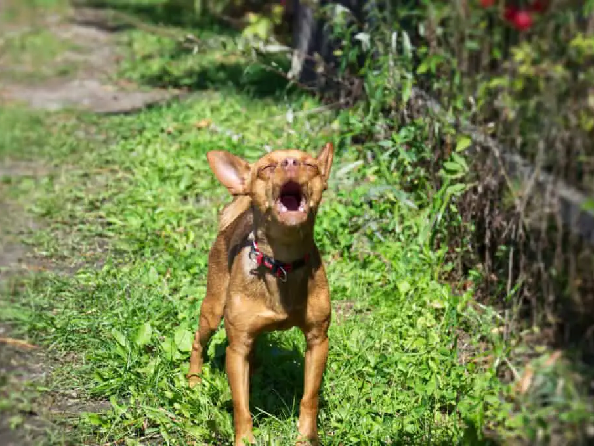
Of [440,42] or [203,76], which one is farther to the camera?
[203,76]

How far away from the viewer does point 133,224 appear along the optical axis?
6.08m

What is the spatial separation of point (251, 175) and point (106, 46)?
860 centimetres

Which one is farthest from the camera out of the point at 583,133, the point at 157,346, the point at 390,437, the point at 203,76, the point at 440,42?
the point at 203,76

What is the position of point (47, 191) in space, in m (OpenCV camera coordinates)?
(-2.00, -0.25, 6.74)

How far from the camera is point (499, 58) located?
455cm

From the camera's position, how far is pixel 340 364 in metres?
4.38

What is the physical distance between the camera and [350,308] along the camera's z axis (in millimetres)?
5014

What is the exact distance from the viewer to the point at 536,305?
4.15 metres

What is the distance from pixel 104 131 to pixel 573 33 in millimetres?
5751

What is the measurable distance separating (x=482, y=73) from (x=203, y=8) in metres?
8.88

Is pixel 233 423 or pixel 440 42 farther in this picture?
pixel 440 42

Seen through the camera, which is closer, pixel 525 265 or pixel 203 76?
pixel 525 265

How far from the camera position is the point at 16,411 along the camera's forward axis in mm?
3950

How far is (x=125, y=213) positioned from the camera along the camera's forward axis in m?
6.27

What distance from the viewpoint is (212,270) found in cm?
413

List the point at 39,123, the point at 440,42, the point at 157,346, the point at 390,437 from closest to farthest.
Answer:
the point at 390,437, the point at 157,346, the point at 440,42, the point at 39,123

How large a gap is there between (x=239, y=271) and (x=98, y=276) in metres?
1.94

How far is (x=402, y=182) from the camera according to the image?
233 inches

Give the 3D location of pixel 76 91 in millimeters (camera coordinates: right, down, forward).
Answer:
(-2487, -1480, 9458)

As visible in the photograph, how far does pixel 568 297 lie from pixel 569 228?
0.32 meters

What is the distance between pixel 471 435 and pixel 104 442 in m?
1.67

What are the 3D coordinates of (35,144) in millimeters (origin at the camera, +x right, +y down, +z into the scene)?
(-2321, -692, 7434)
